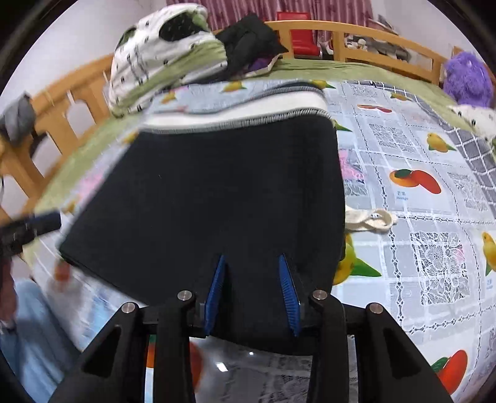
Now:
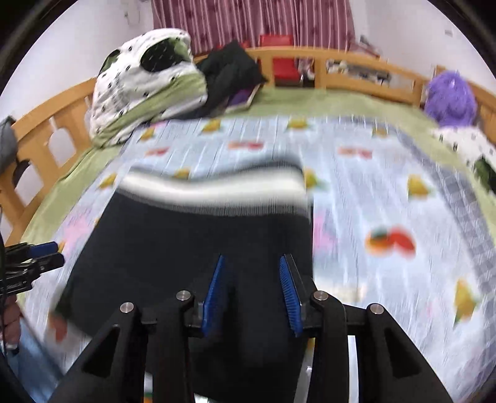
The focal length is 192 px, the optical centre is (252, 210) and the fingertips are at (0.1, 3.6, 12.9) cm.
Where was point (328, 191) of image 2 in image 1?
[350, 136]
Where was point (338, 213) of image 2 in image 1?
[361, 153]
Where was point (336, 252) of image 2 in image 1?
[362, 183]
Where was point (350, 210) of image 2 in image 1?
[373, 151]
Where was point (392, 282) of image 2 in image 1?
[421, 218]
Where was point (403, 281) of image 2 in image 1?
[432, 219]
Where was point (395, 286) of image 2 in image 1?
[425, 223]
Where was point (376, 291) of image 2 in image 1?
[406, 222]
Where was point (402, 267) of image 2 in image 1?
[429, 205]
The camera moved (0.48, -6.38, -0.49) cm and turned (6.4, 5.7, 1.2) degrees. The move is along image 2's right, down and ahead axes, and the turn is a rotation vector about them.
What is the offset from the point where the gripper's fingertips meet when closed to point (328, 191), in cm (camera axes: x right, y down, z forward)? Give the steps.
In image 1: (350, 136)
Lens distortion: too large to triangulate
Depth ≈ 29.7 cm
Right of the camera ≈ 12.5 cm
Down from the camera ≈ -3.2 cm
Offset = (right, down, depth) - fingertips = (12.5, -3.2, 29.7) - (0.1, 3.6, 12.9) = (12.4, -6.8, 16.8) cm
Would closing now pinch that exact spot? no
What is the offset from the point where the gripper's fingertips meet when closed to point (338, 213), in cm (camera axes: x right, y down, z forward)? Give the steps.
In image 1: (361, 153)
Lens distortion: too large to triangulate
Depth ≈ 26.1 cm
Right of the camera ≈ 12.6 cm
Down from the camera ≈ 0.4 cm
Offset = (right, down, depth) - fingertips = (12.6, 0.4, 26.1) - (0.1, 3.6, 12.9) = (12.5, -3.2, 13.2) cm
Would closing now pinch that exact spot? no
